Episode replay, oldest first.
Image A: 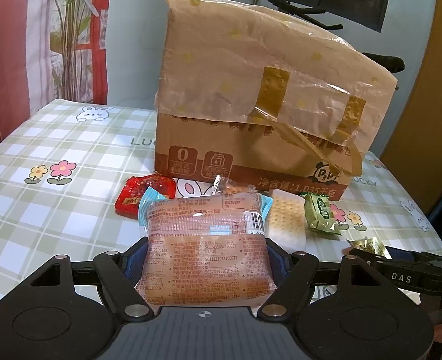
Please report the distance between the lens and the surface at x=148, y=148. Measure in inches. 13.8 inches
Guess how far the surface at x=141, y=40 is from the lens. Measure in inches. 38.0 inches
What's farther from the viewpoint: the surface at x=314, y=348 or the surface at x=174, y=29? The surface at x=174, y=29
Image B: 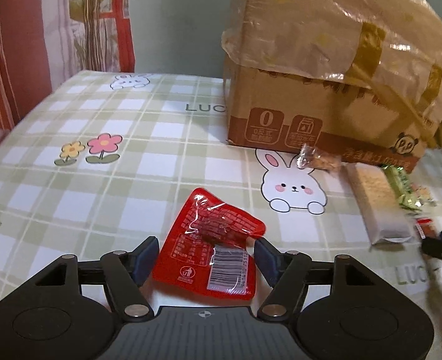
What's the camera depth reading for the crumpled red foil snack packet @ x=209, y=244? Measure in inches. 5.6 inches
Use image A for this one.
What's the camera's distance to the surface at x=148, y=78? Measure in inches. 44.7 inches
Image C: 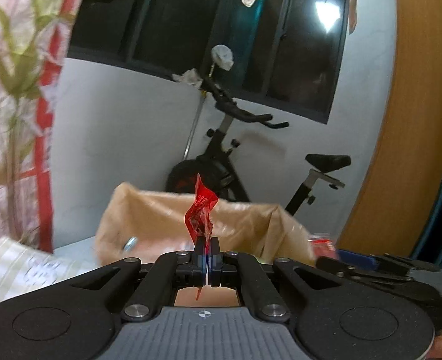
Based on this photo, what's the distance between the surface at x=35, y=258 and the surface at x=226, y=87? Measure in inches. 65.0 inches
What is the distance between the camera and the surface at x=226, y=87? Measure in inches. 66.8 inches
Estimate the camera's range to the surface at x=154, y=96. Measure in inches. 50.3 inches
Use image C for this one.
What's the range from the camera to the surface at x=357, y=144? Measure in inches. 46.3 inches
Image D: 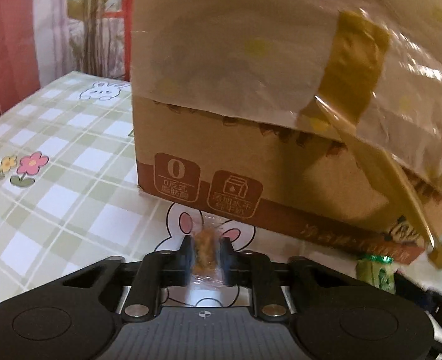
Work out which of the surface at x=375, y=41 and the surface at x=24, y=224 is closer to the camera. The surface at x=375, y=41
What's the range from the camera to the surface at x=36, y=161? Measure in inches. 8.1 inches
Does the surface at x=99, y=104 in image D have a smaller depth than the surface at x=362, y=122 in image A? No
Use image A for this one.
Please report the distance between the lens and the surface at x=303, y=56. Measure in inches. 8.1 inches
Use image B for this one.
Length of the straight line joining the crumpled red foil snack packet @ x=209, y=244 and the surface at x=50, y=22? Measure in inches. 19.1 inches
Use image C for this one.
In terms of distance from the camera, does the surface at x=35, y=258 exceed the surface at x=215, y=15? No
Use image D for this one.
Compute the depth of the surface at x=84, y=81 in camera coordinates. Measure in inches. 14.3 inches
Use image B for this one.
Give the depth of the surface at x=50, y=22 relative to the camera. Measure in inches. 10.9 inches
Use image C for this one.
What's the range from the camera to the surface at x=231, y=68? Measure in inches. 66.3 inches
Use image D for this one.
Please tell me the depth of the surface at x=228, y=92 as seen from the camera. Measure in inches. 4.9 inches
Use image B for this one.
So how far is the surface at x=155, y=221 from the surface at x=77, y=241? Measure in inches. 2.5 inches
